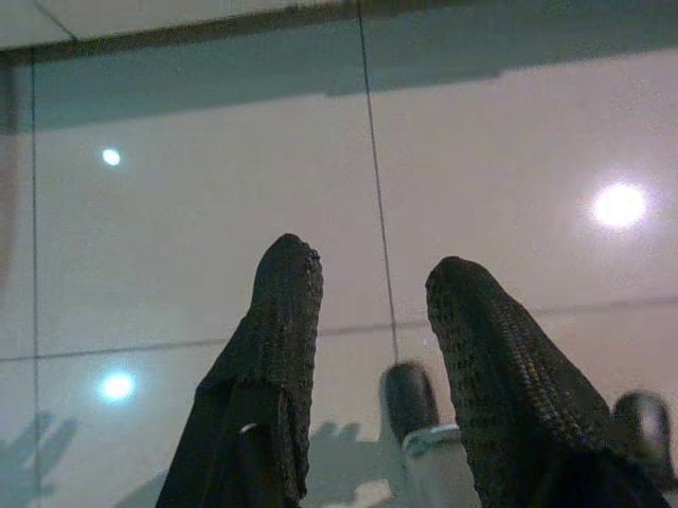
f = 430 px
<question>From this vantage point, how far off is point (130, 340)? (Unit: metres)</question>
<answer>about 0.652 m</answer>
<question>Distance of point (87, 427) from the lens? (Unit: metres)</question>
<answer>about 0.644 m</answer>
<question>Estimate how far from the lens point (392, 207) is. (Unit: metres)</question>
<answer>about 0.648 m</answer>
<question>How far off is point (121, 348) from whoever took this picture? (Unit: metres)</question>
<answer>about 0.650 m</answer>
<question>For this image, determine the depth of point (407, 401). (Unit: metres)</question>
<answer>about 0.602 m</answer>
<question>Under 0.4 m from the camera, point (363, 435)?</question>
<answer>nope</answer>
<question>Say the depth of point (371, 243). (Unit: metres)</question>
<answer>about 0.643 m</answer>
